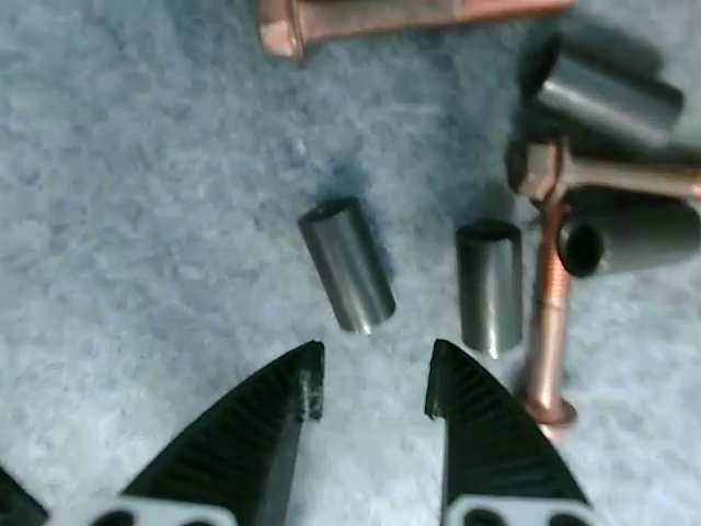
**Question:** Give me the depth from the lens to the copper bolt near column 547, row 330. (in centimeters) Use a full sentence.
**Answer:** The copper bolt near column 547, row 330 sits about 14.5 cm away.

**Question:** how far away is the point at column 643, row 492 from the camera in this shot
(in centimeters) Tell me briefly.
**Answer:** 17.5 cm, roughly.

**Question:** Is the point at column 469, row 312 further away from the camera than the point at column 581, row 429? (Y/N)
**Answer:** N.

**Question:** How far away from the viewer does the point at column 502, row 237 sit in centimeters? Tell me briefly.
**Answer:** Around 12.9 cm.

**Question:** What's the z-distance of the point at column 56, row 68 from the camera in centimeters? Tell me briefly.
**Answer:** I'd say 12.5 cm.

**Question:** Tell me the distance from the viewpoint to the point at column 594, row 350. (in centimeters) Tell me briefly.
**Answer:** Looks like 15.6 cm.

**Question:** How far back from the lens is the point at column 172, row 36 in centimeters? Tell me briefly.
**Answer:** 12.3 cm, roughly.

